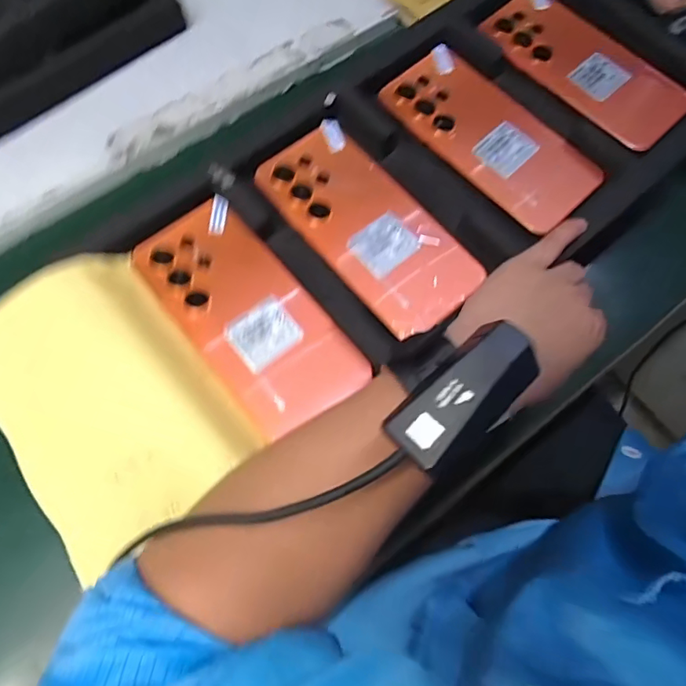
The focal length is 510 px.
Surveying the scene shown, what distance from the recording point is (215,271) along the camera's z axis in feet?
1.141

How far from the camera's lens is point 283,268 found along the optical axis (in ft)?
1.141

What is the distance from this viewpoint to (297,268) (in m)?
0.349

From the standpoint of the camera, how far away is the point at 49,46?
451mm

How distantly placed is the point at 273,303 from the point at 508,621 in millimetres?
222

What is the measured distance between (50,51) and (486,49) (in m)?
0.376

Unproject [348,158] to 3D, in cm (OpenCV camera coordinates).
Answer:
(0.4, -13.6, 38.0)

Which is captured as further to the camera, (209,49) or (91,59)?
(209,49)

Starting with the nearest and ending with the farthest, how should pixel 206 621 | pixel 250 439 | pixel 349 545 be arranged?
pixel 206 621 → pixel 349 545 → pixel 250 439

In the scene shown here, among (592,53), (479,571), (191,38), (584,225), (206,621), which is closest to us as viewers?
(206,621)

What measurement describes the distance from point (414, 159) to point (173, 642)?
334mm

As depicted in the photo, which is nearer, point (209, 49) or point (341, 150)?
point (341, 150)

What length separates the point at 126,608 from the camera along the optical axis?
207 mm

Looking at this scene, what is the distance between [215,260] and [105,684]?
0.243 metres

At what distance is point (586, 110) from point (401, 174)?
0.521ft

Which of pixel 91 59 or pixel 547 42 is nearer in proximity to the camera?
pixel 547 42

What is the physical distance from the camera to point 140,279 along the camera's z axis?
0.340 metres

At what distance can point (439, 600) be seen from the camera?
466 millimetres

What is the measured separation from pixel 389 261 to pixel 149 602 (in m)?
0.244

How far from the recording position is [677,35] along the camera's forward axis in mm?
426

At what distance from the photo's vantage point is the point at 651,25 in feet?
1.408

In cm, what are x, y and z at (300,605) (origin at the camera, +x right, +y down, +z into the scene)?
(-1.9, 11.4, 22.3)

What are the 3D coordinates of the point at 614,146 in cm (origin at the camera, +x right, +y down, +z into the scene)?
(20.4, -14.8, 38.7)
